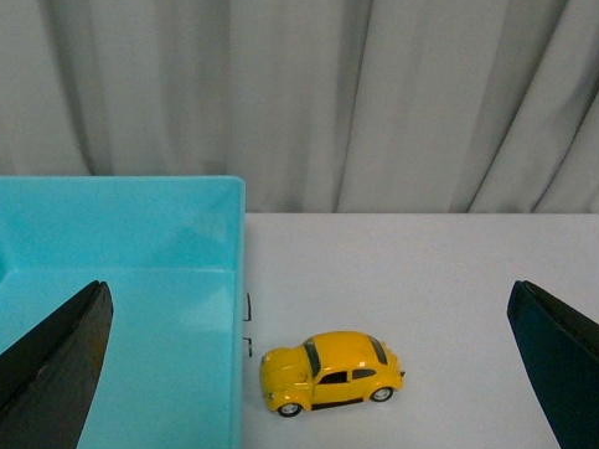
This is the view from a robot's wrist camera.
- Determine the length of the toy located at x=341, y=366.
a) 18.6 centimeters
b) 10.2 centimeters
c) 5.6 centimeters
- b)
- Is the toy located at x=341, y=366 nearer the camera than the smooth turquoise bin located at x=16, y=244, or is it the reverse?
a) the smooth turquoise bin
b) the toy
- b)
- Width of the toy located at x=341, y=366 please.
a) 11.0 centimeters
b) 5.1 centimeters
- b)
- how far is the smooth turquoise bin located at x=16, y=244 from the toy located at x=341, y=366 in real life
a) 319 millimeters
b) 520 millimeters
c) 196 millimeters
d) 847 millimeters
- a)
